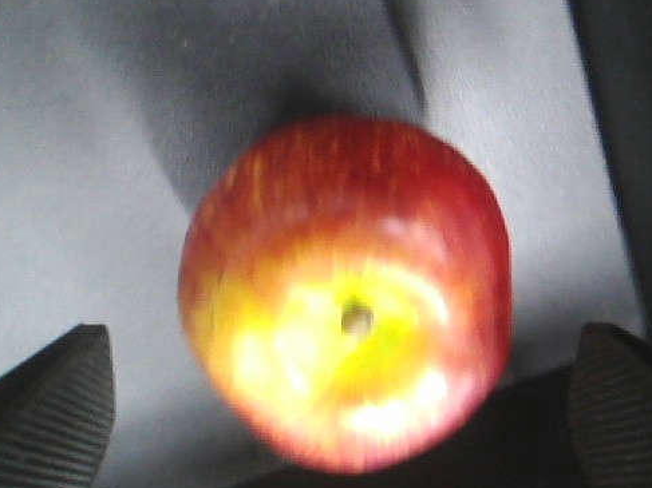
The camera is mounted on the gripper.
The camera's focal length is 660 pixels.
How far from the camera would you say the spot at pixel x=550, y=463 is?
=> 0.207m
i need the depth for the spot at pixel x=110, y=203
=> 0.194m
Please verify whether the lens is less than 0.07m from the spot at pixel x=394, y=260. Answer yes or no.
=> No
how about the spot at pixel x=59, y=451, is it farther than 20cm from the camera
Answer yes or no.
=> No
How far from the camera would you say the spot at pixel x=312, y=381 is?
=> 0.129m
